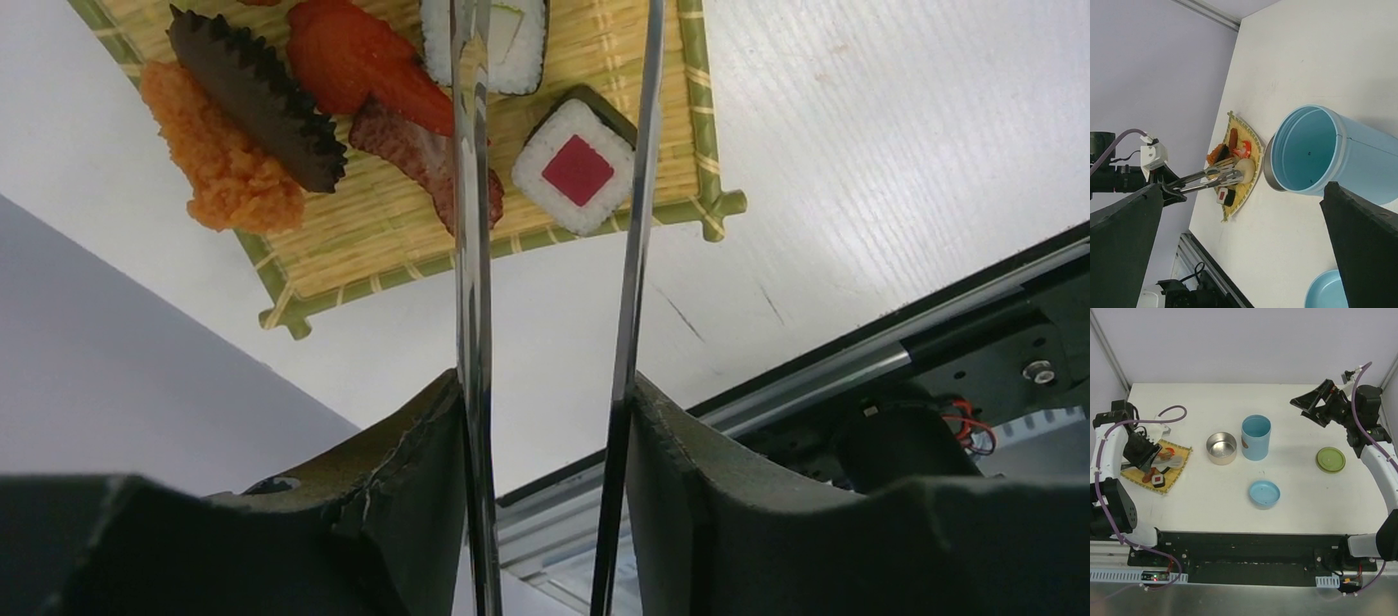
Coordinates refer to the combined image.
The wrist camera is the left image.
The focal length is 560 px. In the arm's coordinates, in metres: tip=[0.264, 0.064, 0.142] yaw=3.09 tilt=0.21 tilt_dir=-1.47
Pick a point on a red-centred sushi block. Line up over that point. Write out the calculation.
Red-centred sushi block: at (578, 167)
Spot straight below the gripper: (555, 220)
Offset right in the picture ≈ 0.008 m
Offset up in the picture ≈ 0.022 m
Picture right, in the arm's axes = (cos(yaw), sin(yaw)) = (cos(3.09), sin(3.09)) = (-0.999, 0.052)
Picture up, in the arm's axes = (-sin(yaw), cos(yaw)) = (-0.052, -0.999)
Move = offset right × picture right + offset up × picture up = 0.008 × (-0.999, 0.052) + 0.022 × (-0.052, -0.999) = (-0.009, -0.022) m
Target = tip + move = (0.264, 0.064) + (-0.009, -0.022) = (0.255, 0.042) m
Length of the move = √((-0.009)² + (-0.022)²) = 0.024 m
Lined up before moving (within 0.02 m)? 0.024 ≥ 0.02, so no
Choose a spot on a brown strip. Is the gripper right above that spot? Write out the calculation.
Brown strip: at (418, 148)
Spot straight below the gripper: (555, 220)
Offset right in the picture ≈ -0.055 m
Offset up in the picture ≈ 0.022 m
Picture right, in the arm's axes = (cos(yaw), sin(yaw)) = (cos(3.09), sin(3.09)) = (-0.999, 0.052)
Picture up, in the arm's axes = (-sin(yaw), cos(yaw)) = (-0.052, -0.999)
Move = offset right × picture right + offset up × picture up = -0.055 × (-0.999, 0.052) + 0.022 × (-0.052, -0.999) = (0.054, -0.025) m
Target = tip + move = (0.264, 0.064) + (0.054, -0.025) = (0.318, 0.039) m
Length of the move = √(0.054² + (-0.025)²) = 0.060 m
Lined up (within 0.02 m)? 0.060 ≥ 0.02, so no
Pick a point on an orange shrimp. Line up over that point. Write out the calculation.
Orange shrimp: at (225, 167)
Spot straight below the gripper: (555, 220)
Offset right in the picture ≈ -0.121 m
Offset up in the picture ≈ 0.025 m
Picture right, in the arm's axes = (cos(yaw), sin(yaw)) = (cos(3.09), sin(3.09)) = (-0.999, 0.052)
Picture up, in the arm's axes = (-sin(yaw), cos(yaw)) = (-0.052, -0.999)
Move = offset right × picture right + offset up × picture up = -0.121 × (-0.999, 0.052) + 0.025 × (-0.052, -0.999) = (0.120, -0.031) m
Target = tip + move = (0.264, 0.064) + (0.120, -0.031) = (0.384, 0.033) m
Length of the move = √(0.120² + (-0.031)²) = 0.124 m
Lined up before moving (within 0.02 m)? 0.124 ≥ 0.02, so no
